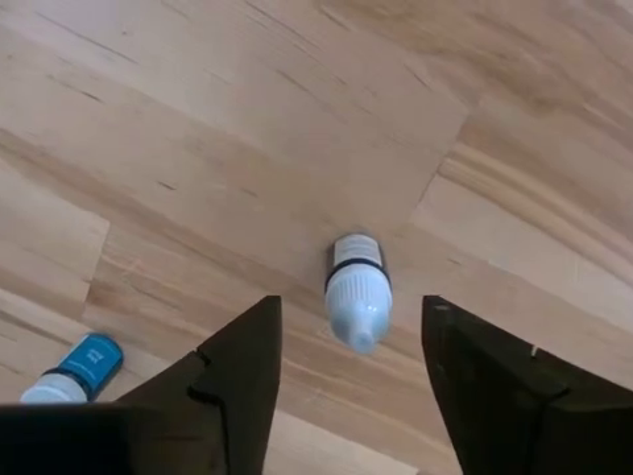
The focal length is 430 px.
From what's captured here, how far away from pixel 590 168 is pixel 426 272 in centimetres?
5.6

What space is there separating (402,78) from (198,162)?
0.209ft

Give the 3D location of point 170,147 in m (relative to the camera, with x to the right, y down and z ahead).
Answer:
(-0.044, -0.027, 0.128)

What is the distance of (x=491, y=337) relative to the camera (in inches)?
3.12

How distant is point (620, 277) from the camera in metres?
0.133

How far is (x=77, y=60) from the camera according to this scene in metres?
0.122

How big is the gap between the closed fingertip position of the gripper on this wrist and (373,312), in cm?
0.9

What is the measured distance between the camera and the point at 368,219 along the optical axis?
13.1cm

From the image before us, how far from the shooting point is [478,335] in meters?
0.080

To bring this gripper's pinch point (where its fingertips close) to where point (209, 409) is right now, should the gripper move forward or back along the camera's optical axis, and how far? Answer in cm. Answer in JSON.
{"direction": "back", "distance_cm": 5.3}

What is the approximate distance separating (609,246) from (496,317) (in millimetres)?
40

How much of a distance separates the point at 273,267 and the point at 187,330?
0.134 ft

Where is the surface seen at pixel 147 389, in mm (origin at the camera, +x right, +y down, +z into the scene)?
(-25, 22, 61)

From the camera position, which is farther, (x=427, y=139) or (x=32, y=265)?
(x=32, y=265)

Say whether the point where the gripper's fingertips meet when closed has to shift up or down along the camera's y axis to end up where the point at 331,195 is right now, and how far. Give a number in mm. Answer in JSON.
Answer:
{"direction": "up", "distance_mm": 32}

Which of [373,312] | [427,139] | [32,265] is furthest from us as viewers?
[32,265]

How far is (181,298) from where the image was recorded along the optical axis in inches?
5.69

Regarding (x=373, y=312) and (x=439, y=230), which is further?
(x=439, y=230)

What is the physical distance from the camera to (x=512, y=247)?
133 millimetres

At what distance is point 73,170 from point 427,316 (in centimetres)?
11.5

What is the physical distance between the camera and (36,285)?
0.149 metres

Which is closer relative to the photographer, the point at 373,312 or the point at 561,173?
the point at 373,312

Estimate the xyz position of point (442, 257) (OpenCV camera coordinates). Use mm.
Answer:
(40, 7, 135)

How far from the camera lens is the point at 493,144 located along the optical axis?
0.400 feet

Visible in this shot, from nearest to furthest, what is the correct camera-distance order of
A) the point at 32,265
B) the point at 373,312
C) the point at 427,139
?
the point at 373,312 → the point at 427,139 → the point at 32,265

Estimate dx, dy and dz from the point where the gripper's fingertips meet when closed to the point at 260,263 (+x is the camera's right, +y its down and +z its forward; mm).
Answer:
(-28, -11, 28)
